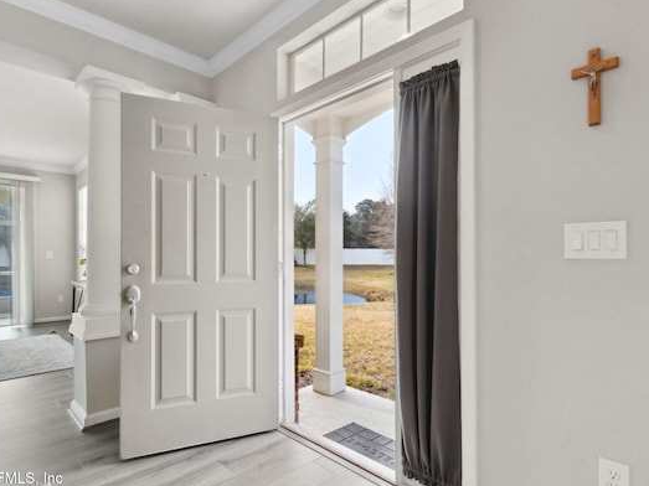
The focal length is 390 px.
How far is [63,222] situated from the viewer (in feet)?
22.4

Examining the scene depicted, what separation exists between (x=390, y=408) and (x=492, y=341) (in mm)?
1845

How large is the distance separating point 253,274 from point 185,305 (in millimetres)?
446

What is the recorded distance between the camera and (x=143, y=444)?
2.17 meters

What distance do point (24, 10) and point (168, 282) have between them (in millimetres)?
1822

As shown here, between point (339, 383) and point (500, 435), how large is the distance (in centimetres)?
214

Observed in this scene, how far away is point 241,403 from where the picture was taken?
95.1 inches

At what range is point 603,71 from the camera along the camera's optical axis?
1275mm

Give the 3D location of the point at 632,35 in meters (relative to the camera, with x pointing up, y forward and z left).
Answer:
(0.65, 1.22, -0.97)

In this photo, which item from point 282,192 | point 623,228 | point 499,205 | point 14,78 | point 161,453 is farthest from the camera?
point 14,78

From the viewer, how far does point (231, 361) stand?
241 cm

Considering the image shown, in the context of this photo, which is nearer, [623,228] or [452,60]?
[623,228]

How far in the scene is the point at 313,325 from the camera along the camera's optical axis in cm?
452

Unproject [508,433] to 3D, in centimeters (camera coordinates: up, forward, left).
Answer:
(-73, 152, -71)

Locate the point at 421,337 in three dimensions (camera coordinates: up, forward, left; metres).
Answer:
(-0.43, 1.77, -0.44)

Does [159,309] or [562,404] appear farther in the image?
[159,309]

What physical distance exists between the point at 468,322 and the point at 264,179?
1530 millimetres

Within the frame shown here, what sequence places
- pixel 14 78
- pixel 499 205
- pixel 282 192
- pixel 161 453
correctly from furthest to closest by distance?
pixel 14 78 → pixel 282 192 → pixel 161 453 → pixel 499 205

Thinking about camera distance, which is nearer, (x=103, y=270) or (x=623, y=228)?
(x=623, y=228)

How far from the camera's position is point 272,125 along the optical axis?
2542mm

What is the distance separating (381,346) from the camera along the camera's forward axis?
13.5 ft

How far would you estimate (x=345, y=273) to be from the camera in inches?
155

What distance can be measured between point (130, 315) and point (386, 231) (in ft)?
7.61
